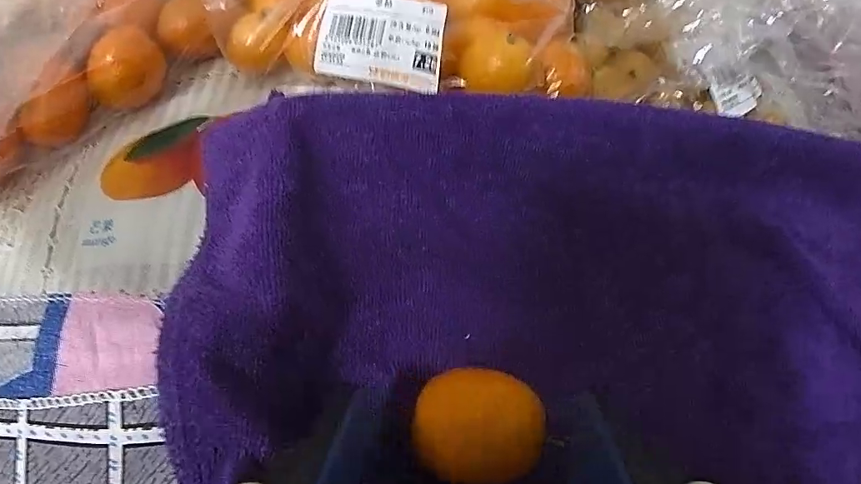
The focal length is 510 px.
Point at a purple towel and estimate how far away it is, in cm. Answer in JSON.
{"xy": [734, 279], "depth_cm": 18.1}
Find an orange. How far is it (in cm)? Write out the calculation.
Position in the image: (480, 426)
Edge pixels: (411, 427), (544, 427)
Span in pixels = 544 − 411 = 133 px
Actual span ≈ 3.3 cm
Distance = focal length × actual span / span in pixels = 510 × 3.3 / 133 = 12.7 cm
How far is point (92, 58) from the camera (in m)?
0.17
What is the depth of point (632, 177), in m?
0.18
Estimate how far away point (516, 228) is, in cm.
17.3
